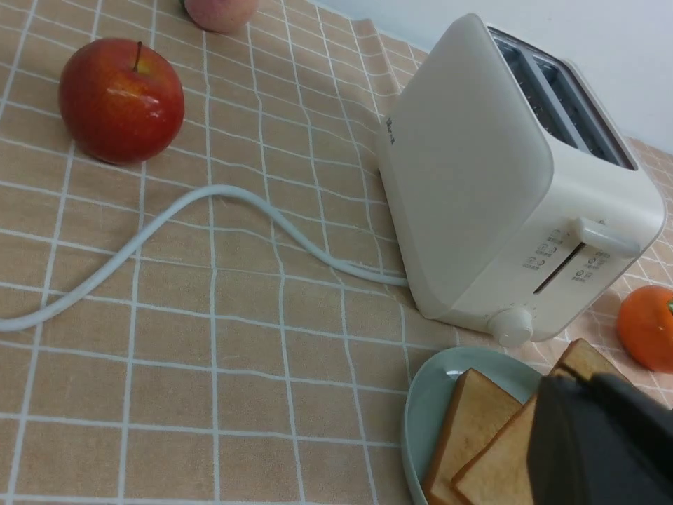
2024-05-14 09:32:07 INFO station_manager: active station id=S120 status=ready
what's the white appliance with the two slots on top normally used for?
toasting bread
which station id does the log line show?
the log line shows station id S120.
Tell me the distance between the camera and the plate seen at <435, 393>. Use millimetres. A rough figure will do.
Depth: 440mm.
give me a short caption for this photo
toaster, bread and fruit on a checked cloth
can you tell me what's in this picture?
a white toaster with its cord sits on a tan checked tablecloth, with some fruit around it and slices of bread on a pale green plate.
